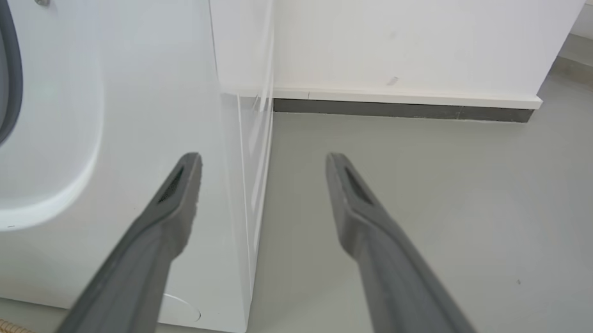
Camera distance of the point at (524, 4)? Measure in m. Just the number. 0.685
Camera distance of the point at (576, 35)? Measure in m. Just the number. 1.224
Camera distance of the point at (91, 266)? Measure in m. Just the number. 0.336
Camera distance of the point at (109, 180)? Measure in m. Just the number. 0.236
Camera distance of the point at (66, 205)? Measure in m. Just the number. 0.262
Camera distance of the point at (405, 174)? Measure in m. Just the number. 0.738
